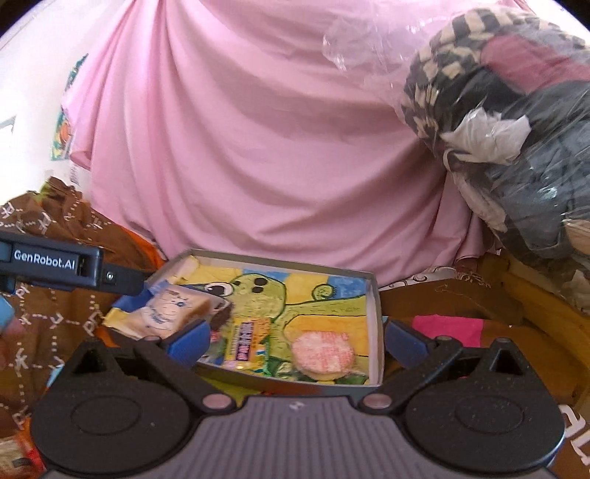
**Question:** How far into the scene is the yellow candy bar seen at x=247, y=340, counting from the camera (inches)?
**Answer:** 12.8 inches or so.

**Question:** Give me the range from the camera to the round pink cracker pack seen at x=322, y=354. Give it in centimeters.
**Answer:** Maybe 29.6 centimeters.

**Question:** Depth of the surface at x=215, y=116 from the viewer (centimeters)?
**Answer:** I'd say 47.7 centimeters.

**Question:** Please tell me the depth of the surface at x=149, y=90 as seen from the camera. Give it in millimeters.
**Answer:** The depth is 460 millimeters.

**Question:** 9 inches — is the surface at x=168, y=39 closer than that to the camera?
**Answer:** No.

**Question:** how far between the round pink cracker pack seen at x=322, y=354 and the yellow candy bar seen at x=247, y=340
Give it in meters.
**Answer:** I get 0.095 meters.

